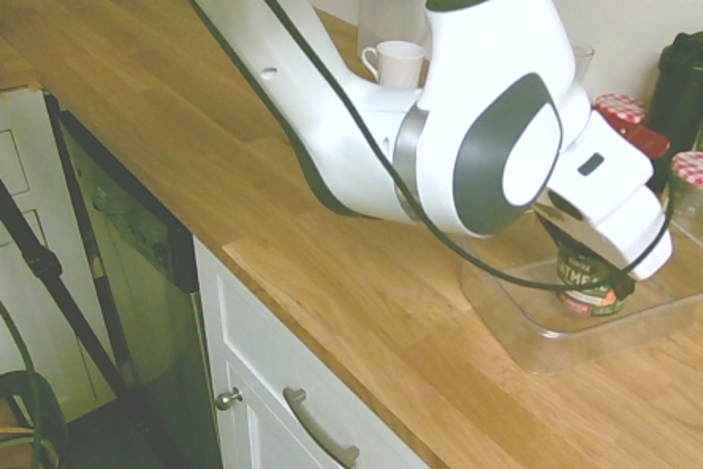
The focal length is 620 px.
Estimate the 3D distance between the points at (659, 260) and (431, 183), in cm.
21.6
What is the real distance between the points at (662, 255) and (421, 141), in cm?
22.8
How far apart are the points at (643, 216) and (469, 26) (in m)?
0.194
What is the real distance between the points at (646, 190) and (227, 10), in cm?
31.3
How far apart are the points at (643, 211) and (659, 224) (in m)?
0.019
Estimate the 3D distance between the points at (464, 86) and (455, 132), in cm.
3.0
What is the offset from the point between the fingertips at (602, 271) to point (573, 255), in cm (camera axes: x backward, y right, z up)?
-2.0, -2.3, 1.6
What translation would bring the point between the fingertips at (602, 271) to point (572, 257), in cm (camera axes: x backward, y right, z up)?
-2.0, -2.5, 1.4
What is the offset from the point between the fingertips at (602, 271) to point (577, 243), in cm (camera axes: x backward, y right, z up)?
-1.2, -2.2, 2.9
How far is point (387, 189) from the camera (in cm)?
40.5
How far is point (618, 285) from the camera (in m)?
0.580
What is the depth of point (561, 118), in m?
0.401
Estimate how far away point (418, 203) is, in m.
0.393
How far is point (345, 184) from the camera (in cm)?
43.1
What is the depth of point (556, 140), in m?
0.399
